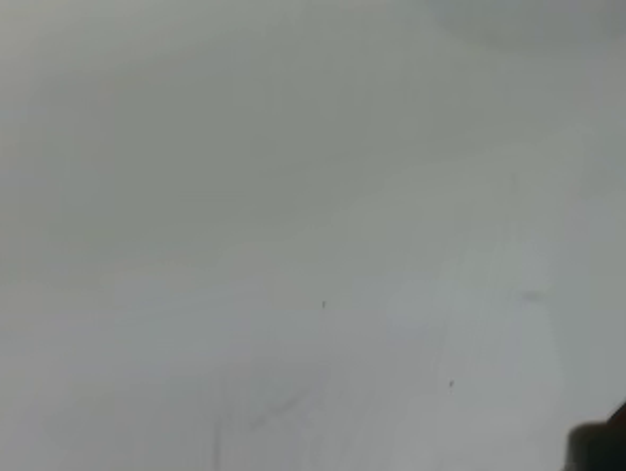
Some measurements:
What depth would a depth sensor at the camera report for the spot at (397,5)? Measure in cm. 44.1 centimeters
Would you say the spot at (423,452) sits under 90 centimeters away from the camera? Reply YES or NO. YES
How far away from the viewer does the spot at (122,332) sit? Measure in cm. 41.1 centimeters
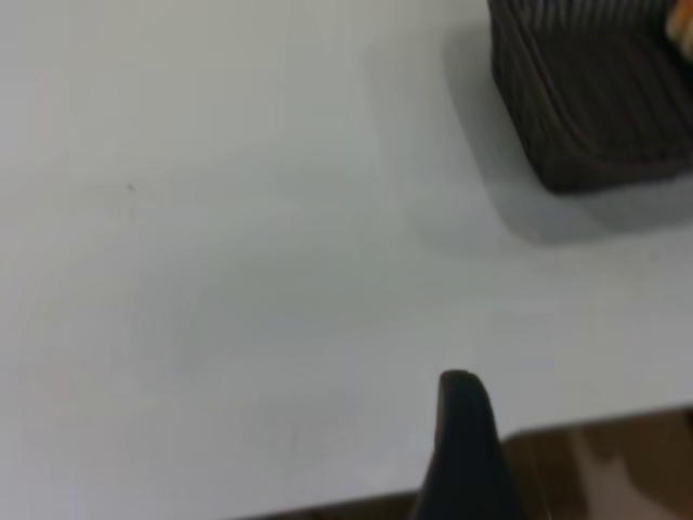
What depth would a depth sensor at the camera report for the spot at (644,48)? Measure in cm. 52.4 centimeters
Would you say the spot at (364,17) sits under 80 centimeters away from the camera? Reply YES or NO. YES
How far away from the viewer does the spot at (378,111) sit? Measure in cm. 51.1 centimeters
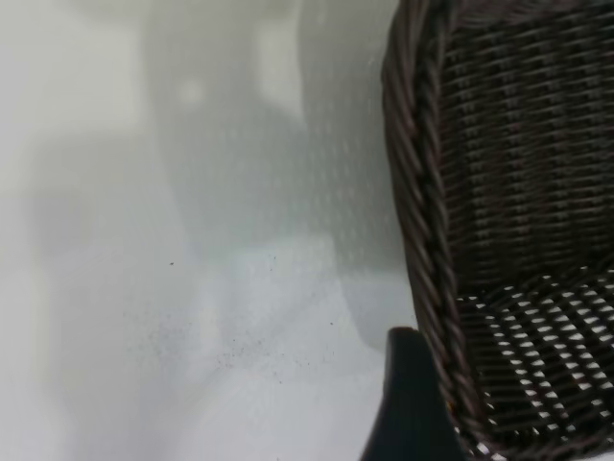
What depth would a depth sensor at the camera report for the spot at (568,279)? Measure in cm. 30.3 centimeters
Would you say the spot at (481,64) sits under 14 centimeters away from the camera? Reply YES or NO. NO
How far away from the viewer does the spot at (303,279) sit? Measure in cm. 30.1 centimeters
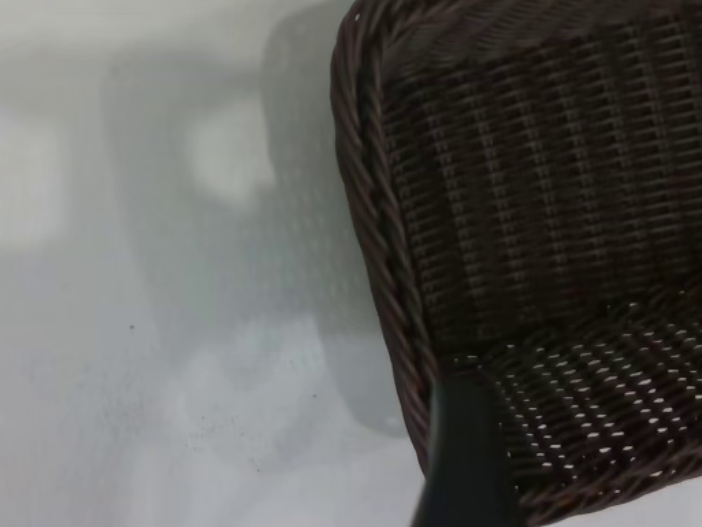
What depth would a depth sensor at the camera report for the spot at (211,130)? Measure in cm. 36.1 centimeters
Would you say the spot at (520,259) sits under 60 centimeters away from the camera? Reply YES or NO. YES
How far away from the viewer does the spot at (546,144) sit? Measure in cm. 38.0 centimeters
